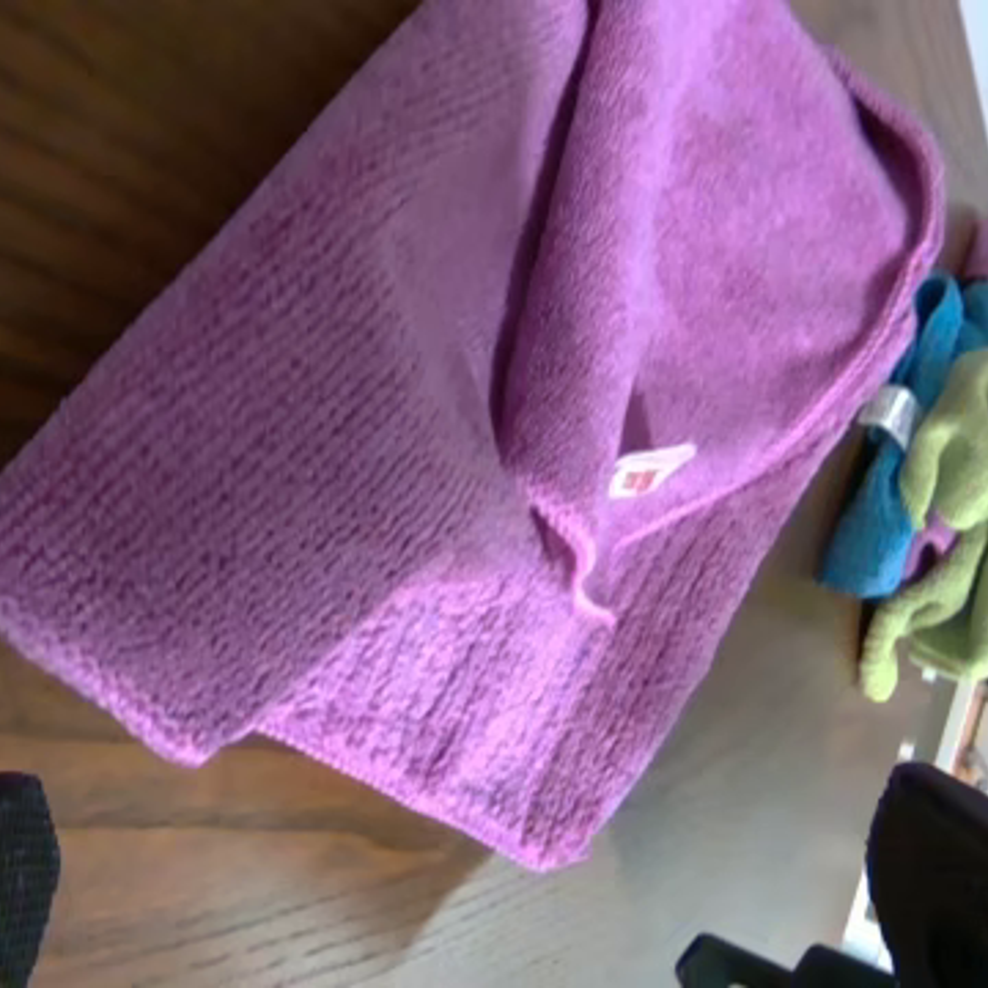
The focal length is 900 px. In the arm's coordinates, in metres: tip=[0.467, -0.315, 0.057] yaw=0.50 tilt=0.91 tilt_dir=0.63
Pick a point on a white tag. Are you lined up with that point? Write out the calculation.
White tag: at (643, 467)
Spot straight below the gripper: (236, 700)
Error right in the image ≈ 0.110 m
Error up in the image ≈ 0.004 m
Image right, in the arm's axes = (cos(yaw), sin(yaw)) = (cos(0.50), sin(0.50)) = (0.878, 0.479)
Image up, in the arm's axes = (-sin(yaw), cos(yaw)) = (-0.479, 0.878)
Move = error right × image right + error up × image up = 0.110 × (0.878, 0.479) + 0.004 × (-0.479, 0.878) = (0.095, 0.056) m
Target = tip + move = (0.467, -0.315) + (0.095, 0.056) = (0.562, -0.259) m
Length of the move = √(0.095² + 0.056²) = 0.110 m
Lined up (within 0.02 m)? 0.110 ≥ 0.02, so no
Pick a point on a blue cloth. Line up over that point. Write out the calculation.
Blue cloth: at (953, 311)
Spot straight below the gripper: (236, 700)
Error right in the image ≈ 0.425 m
Error up in the image ≈ 0.004 m
Image right, in the arm's axes = (cos(yaw), sin(yaw)) = (cos(0.50), sin(0.50)) = (0.878, 0.479)
Image up, in the arm's axes = (-sin(yaw), cos(yaw)) = (-0.479, 0.878)
Move = error right × image right + error up × image up = 0.425 × (0.878, 0.479) + 0.004 × (-0.479, 0.878) = (0.371, 0.207) m
Target = tip + move = (0.467, -0.315) + (0.371, 0.207) = (0.838, -0.108) m
Length of the move = √(0.371² + 0.207²) = 0.425 m
Already lined up (within 0.02 m)? 0.425 ≥ 0.02, so no
